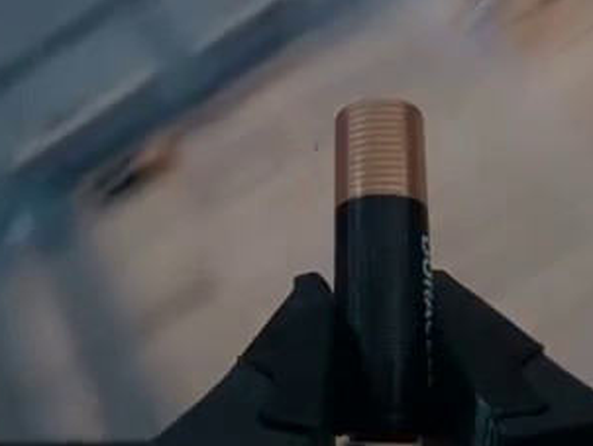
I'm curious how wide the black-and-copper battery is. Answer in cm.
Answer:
About 1.4 centimeters
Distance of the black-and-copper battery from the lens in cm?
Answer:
About 8.7 centimeters
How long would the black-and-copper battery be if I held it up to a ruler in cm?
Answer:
About 4.8 centimeters
